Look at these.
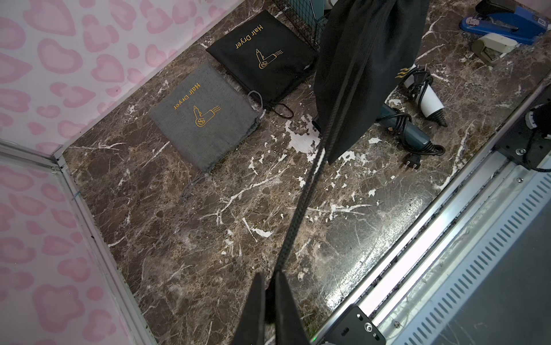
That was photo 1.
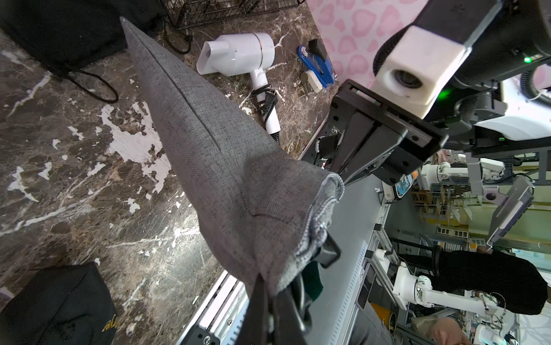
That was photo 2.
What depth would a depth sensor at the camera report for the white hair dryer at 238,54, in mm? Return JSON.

{"value_mm": 358}

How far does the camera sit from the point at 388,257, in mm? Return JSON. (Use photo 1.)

{"value_mm": 366}

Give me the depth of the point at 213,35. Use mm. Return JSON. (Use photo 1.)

{"value_mm": 566}

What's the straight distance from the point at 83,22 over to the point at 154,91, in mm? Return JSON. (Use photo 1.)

{"value_mm": 174}

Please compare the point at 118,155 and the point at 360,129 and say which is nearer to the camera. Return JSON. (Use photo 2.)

{"value": "point at 360,129"}

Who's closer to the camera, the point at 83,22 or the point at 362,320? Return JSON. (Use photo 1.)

{"value": "point at 362,320"}

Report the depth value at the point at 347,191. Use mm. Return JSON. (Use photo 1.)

{"value_mm": 406}

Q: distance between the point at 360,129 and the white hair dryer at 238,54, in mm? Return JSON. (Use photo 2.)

{"value_mm": 284}

